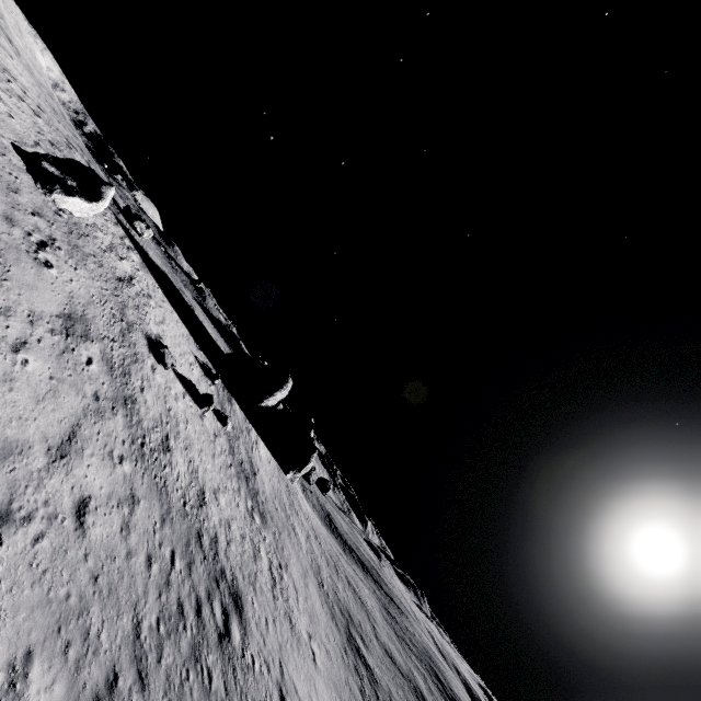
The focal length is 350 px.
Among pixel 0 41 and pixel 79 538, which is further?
pixel 0 41

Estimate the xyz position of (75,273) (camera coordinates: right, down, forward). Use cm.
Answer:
(-1342, -376, 1708)

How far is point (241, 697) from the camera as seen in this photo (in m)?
12.6

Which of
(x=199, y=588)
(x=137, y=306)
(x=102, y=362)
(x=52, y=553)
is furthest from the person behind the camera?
(x=137, y=306)

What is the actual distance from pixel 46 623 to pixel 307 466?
43741 mm

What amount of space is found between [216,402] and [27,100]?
80.3ft

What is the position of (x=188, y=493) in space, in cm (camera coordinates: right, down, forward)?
(-820, 726, 1780)

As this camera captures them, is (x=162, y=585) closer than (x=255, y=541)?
Yes

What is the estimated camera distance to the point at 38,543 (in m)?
8.29

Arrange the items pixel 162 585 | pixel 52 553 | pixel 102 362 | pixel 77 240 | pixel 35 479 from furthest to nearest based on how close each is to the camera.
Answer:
pixel 77 240 → pixel 102 362 → pixel 162 585 → pixel 35 479 → pixel 52 553

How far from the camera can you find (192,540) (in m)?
15.6

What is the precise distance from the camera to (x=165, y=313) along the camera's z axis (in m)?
29.7

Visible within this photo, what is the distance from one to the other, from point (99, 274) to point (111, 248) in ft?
17.6

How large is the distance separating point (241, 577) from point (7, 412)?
14201 millimetres

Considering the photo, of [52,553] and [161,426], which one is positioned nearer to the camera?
[52,553]

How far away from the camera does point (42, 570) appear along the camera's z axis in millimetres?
8016

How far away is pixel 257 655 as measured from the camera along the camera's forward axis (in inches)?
607

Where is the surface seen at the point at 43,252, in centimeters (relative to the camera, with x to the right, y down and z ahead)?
(-1323, -422, 1509)

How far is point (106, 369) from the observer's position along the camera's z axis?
15.8m

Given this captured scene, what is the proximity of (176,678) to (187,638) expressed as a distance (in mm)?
1513

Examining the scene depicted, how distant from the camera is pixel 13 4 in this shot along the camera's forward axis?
76.8 m

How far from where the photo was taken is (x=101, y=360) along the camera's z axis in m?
15.7

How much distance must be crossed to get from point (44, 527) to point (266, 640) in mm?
13374
